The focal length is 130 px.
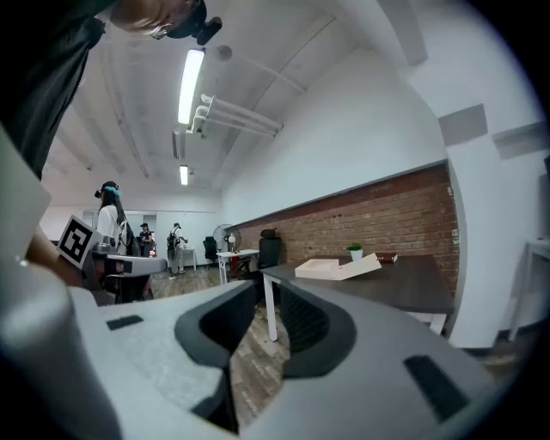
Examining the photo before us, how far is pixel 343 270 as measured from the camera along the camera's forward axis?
81.5 cm

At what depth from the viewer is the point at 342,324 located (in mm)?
49

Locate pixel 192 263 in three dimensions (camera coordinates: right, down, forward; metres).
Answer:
(-2.672, 1.546, 4.046)

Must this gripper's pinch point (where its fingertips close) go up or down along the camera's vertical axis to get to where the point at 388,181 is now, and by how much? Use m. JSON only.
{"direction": "up", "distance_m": 0.389}

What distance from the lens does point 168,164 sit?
318.2 cm

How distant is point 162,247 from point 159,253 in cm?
24.4

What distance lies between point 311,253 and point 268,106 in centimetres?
244.9

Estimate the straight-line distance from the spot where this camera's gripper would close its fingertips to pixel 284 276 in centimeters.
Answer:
89.7

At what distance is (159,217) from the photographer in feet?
12.349

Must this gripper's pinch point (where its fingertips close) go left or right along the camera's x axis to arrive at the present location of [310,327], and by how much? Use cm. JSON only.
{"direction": "right", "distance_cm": 3.4}

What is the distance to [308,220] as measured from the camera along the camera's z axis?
169.3cm

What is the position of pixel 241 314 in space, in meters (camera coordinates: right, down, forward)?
(-0.021, 0.072, 0.085)

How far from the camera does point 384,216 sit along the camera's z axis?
939 millimetres

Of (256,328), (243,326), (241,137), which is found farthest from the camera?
(241,137)

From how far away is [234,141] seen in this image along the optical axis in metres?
2.574

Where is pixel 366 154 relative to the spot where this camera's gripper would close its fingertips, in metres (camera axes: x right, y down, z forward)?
(0.888, -0.639, 0.831)

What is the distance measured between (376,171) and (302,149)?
1.002 m

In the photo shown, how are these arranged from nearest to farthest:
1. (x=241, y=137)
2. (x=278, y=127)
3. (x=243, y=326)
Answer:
(x=243, y=326) → (x=278, y=127) → (x=241, y=137)

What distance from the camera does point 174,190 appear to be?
13.586 feet

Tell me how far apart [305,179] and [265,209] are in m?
0.970

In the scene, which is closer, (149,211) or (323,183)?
(323,183)

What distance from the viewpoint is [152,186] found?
3.708 m

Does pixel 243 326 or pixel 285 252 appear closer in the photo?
pixel 243 326

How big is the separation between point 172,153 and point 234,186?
6.494 feet

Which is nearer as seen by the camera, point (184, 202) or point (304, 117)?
point (304, 117)

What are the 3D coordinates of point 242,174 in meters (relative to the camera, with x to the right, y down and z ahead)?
(-0.671, -1.152, 3.244)

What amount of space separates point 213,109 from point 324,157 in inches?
64.47
